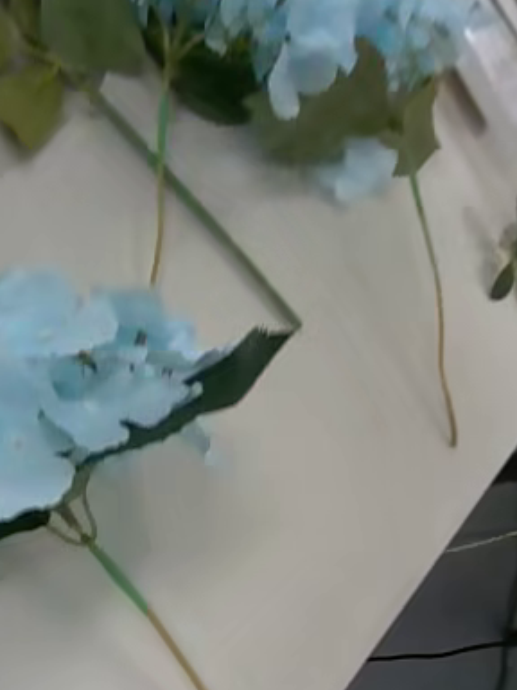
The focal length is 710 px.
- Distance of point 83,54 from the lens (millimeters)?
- Estimated at 383 mm.
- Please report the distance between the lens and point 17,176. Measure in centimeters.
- About 35.5 cm from the camera.
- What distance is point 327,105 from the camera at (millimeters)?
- Maybe 458 mm.
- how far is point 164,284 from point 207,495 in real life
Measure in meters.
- 0.115 m or so.
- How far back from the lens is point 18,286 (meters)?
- Its depth is about 0.247 m.
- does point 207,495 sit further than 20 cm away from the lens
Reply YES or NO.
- YES.
